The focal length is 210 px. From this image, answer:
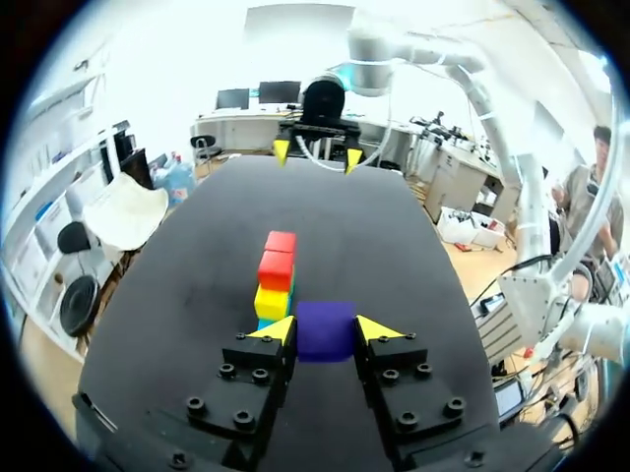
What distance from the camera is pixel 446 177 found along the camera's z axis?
5.704 feet

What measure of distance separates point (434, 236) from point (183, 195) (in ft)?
7.047

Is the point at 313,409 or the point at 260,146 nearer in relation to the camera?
the point at 313,409

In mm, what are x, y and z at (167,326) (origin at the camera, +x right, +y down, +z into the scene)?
(-237, 131, 227)

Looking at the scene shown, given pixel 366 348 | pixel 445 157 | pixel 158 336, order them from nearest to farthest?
1. pixel 366 348
2. pixel 158 336
3. pixel 445 157

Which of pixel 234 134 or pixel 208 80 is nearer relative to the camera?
pixel 208 80

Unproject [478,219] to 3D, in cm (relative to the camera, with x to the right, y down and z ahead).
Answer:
(167.4, -22.7, 179.0)

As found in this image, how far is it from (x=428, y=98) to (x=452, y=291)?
3160 mm

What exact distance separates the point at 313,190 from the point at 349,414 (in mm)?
528

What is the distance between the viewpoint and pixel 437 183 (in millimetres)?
1907

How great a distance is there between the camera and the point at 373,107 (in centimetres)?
240.0

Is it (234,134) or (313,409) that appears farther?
(234,134)

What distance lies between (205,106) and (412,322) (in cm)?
349.8

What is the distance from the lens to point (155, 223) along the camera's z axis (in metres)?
0.971

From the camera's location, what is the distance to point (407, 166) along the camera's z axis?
2.655 meters

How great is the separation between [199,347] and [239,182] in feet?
1.597

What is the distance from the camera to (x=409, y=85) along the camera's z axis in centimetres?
216.4

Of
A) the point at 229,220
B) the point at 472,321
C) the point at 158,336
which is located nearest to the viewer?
the point at 158,336

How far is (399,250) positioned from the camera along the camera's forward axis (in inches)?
16.46

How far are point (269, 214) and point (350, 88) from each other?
13.63 inches

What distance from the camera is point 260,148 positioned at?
307.8 cm

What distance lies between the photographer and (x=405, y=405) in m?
0.044

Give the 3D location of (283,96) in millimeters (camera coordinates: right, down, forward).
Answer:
(-596, -2063, 2411)
